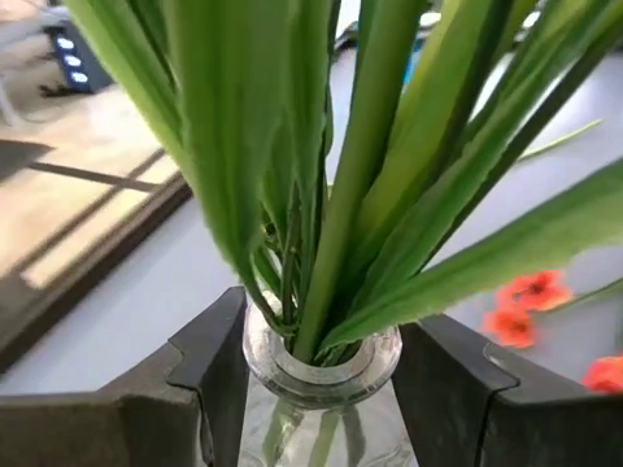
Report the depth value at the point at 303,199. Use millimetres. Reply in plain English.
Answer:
I'd estimate 70 mm.
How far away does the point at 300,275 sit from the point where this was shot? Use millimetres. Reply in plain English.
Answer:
Maybe 79 mm.
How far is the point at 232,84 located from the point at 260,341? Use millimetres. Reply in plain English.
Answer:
Close to 59 mm.
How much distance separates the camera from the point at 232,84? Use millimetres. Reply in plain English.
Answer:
About 53 mm from the camera.
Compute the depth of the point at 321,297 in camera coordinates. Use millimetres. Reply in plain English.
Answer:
75 mm, roughly.
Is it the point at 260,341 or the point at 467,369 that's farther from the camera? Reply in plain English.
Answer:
Looks like the point at 260,341.
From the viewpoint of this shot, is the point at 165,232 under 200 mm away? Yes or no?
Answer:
no
